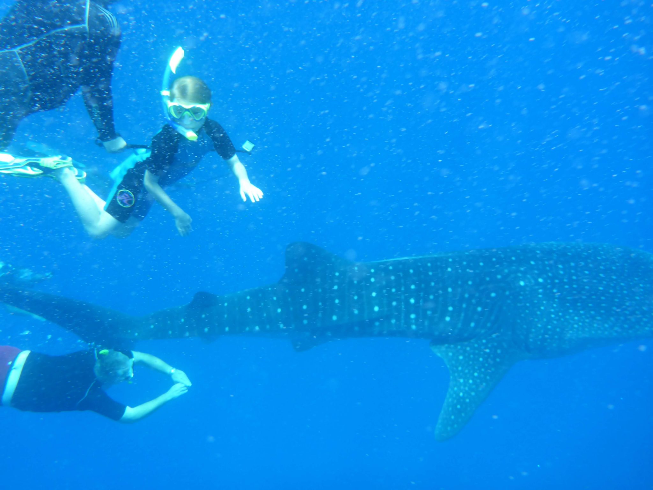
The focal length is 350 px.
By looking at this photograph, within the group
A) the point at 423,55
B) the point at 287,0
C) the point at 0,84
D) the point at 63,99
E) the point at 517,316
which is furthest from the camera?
the point at 423,55

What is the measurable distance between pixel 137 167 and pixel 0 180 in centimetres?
1304

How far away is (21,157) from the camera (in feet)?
13.9

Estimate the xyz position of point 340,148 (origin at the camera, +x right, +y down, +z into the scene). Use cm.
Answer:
(56, -401, 1457)

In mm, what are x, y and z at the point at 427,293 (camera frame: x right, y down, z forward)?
(1607, 777, 5547)

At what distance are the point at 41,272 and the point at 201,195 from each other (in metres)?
5.33

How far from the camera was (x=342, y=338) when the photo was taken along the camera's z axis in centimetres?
598

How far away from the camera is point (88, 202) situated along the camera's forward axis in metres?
4.58

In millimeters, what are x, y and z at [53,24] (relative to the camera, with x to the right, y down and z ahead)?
(-2665, -2146, 3406)

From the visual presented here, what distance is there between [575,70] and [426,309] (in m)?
23.5

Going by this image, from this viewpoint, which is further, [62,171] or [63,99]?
[62,171]

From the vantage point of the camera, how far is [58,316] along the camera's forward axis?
596 cm

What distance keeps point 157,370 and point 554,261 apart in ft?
23.5

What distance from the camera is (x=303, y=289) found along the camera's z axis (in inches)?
226

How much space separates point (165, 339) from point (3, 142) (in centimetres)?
384

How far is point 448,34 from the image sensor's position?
15.3 m

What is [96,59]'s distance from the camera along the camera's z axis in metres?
3.68

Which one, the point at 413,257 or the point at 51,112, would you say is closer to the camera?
the point at 413,257

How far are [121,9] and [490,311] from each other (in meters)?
13.3

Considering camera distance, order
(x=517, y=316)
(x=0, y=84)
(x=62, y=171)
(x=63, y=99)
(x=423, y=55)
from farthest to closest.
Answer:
(x=423, y=55), (x=517, y=316), (x=62, y=171), (x=63, y=99), (x=0, y=84)

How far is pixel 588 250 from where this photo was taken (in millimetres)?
6145

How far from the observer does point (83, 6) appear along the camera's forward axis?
3492 millimetres

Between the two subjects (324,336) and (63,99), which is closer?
(63,99)
